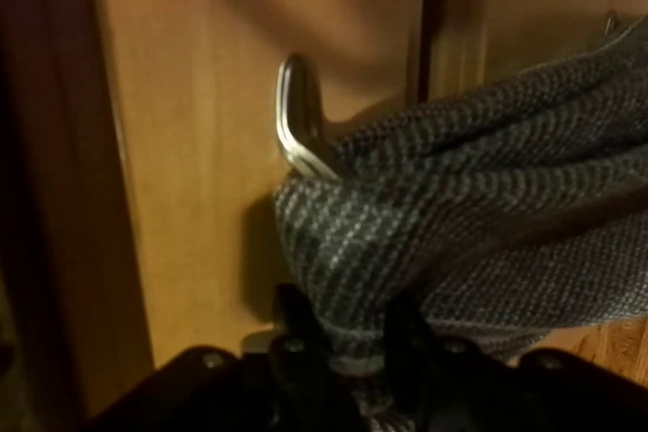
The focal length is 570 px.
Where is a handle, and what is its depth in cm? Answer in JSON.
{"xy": [291, 128], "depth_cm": 15.5}
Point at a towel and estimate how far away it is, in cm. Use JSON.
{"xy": [500, 209], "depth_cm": 15.5}
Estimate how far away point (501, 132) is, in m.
0.169
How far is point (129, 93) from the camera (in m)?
0.121
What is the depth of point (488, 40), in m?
0.235
